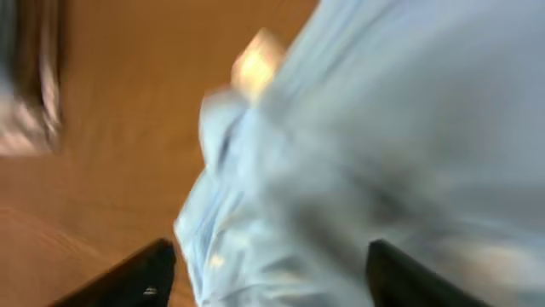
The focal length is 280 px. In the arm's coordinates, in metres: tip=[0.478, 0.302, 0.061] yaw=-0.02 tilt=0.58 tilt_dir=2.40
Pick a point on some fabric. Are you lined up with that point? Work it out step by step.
Fabric: at (385, 147)
Spot straight below the gripper: (324, 208)
Gap right in the image ≈ 0.030 m
Gap up in the image ≈ 0.035 m
Image right, in the arm's axes = (cos(yaw), sin(yaw)) = (cos(-0.02), sin(-0.02)) = (1.000, -0.020)
Image up, in the arm's axes = (-sin(yaw), cos(yaw)) = (0.020, 1.000)
Move = gap right × image right + gap up × image up = 0.030 × (1.000, -0.020) + 0.035 × (0.020, 1.000) = (0.031, 0.034) m
New position = tip + move = (0.478, 0.302) + (0.031, 0.034) = (0.509, 0.336) m
Distance to move = √(0.031² + 0.034²) = 0.046 m
Lined up (within 0.02 m)? 0.046 ≥ 0.02, so no
